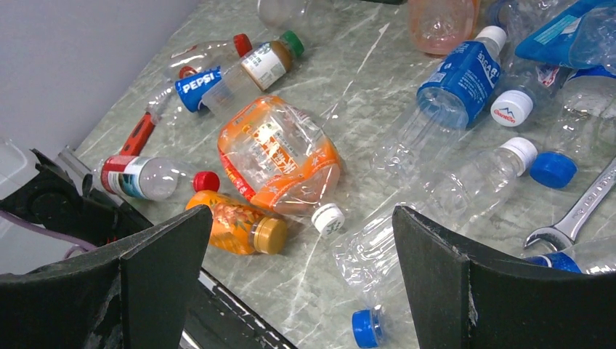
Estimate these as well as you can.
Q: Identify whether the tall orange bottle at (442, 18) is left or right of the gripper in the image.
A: The tall orange bottle at (442, 18) is positioned to the gripper's right.
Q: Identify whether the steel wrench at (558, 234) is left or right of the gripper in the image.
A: The steel wrench at (558, 234) is positioned to the gripper's right.
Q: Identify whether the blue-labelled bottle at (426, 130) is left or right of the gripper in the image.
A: The blue-labelled bottle at (426, 130) is positioned to the gripper's right.
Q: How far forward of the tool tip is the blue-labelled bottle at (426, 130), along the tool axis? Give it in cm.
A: Along the tool axis, the blue-labelled bottle at (426, 130) sits beyond the tool tip by 19.0 centimetres.
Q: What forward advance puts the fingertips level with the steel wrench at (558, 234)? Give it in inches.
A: Depth-wise, along the approach, the steel wrench at (558, 234) lies in front of the fingers by 2.0 inches.
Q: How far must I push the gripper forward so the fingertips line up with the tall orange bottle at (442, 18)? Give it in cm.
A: The forward offset of the tall orange bottle at (442, 18) from the gripper's fingertips along the tool axis is 27.5 centimetres.
